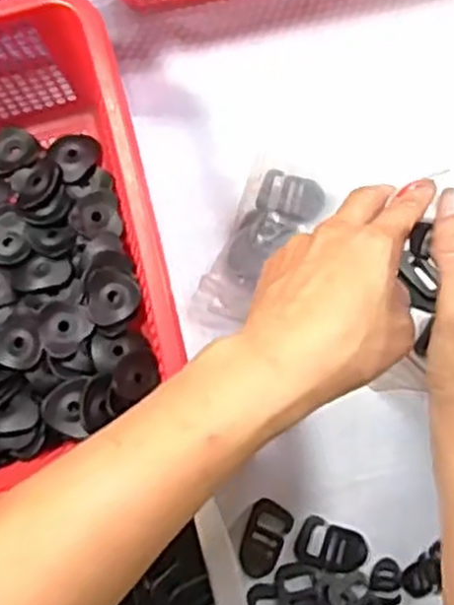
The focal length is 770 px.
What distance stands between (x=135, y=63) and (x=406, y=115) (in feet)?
0.648

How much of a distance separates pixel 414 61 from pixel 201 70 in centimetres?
15.4

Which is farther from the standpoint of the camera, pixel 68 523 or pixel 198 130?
pixel 198 130

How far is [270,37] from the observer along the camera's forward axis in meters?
0.539

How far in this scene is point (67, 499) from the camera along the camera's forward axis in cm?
28.8

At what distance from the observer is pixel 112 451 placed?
0.982 ft

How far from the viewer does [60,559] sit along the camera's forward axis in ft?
0.910

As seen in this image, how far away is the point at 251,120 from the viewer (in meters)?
0.530

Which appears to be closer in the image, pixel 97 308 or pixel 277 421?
pixel 277 421

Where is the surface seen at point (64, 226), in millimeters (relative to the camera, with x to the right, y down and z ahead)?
(-106, -52, 517)

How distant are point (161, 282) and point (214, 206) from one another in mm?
128

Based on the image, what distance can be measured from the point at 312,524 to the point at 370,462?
0.168 ft

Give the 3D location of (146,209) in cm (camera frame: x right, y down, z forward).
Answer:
(-4.3, -5.0, 41.1)

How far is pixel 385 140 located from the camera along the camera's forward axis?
0.523 meters

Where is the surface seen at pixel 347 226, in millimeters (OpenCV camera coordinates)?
(56, -36, 350)

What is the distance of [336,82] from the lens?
53.1 cm

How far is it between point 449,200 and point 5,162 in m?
0.326

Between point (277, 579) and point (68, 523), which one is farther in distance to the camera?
point (277, 579)

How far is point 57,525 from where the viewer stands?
282mm

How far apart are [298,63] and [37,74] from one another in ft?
0.591

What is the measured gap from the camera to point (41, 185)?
1.717ft
